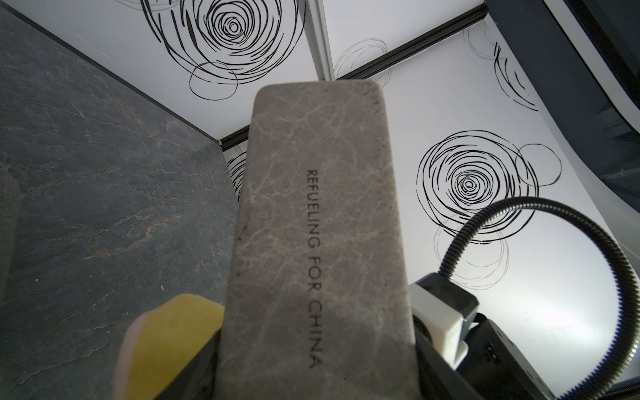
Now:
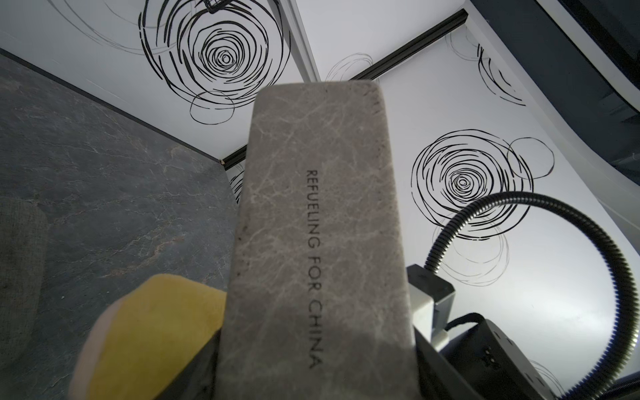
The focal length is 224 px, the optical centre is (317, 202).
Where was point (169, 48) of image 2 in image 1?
[171, 6]
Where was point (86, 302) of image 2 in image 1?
[65, 287]
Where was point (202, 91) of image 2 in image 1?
[204, 61]
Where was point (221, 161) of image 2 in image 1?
[219, 141]
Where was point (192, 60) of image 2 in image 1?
[196, 23]
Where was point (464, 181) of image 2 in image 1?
[470, 183]
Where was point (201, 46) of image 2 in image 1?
[207, 8]
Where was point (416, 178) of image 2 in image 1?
[422, 176]
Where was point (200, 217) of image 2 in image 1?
[195, 199]
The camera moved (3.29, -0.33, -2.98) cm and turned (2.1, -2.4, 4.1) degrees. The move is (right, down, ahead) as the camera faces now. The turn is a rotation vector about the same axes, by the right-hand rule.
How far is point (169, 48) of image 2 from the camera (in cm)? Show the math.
Match in image 1: (171, 6)
Lens distortion: small, but non-square pixels can throw off triangulation
Estimated depth: about 45.8 cm
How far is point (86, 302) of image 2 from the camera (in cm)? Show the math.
Match in image 1: (65, 287)
Lens distortion: small
Without the rotation = (65, 287) rotated by (-2.1, 2.4, -4.1) degrees = (88, 310)
Shift in y = 310 - 302 = 8 px, too small to triangulate
Estimated depth: about 28.4 cm
